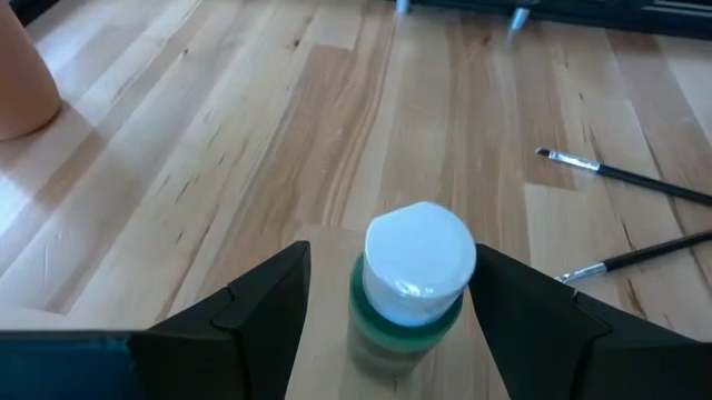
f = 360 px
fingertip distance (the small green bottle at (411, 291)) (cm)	3
